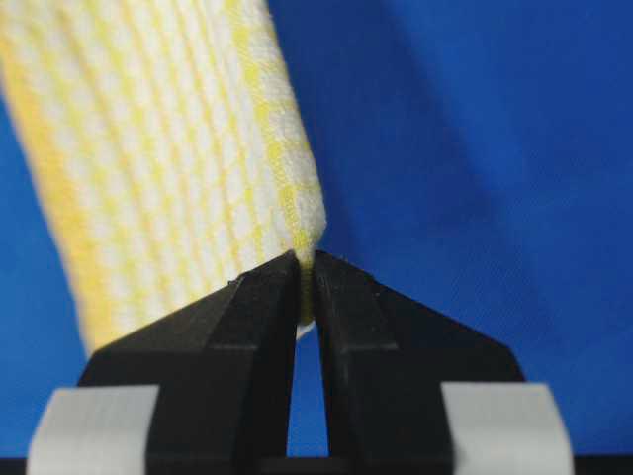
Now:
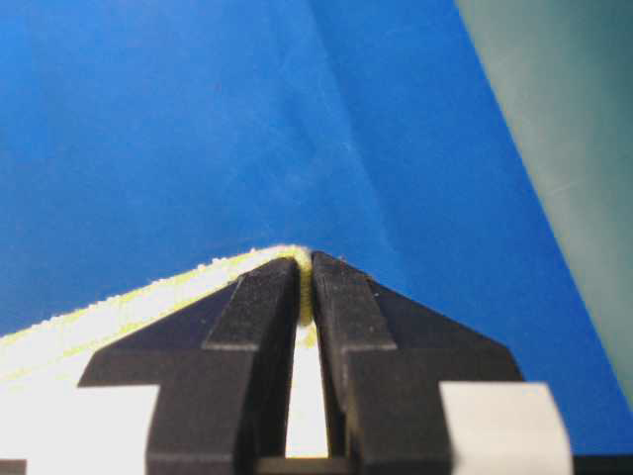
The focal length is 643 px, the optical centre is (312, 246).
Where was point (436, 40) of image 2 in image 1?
out of view
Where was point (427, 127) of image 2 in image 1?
out of view
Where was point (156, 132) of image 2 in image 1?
out of view
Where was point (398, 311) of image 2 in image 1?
on the gripper
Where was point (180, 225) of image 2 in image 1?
out of view
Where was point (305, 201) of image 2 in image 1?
out of view
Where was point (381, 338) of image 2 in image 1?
on the gripper
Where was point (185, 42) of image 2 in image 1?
out of view
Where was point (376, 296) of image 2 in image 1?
on the gripper
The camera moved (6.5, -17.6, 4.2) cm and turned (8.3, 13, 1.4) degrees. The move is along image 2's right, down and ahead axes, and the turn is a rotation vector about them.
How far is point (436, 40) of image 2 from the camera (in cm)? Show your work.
Match in image 1: out of view, so can't triangulate
Estimated depth ~ 33.2 cm
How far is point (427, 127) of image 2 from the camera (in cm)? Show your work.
Match in image 1: out of view, so can't triangulate
Estimated depth ~ 31.4 cm
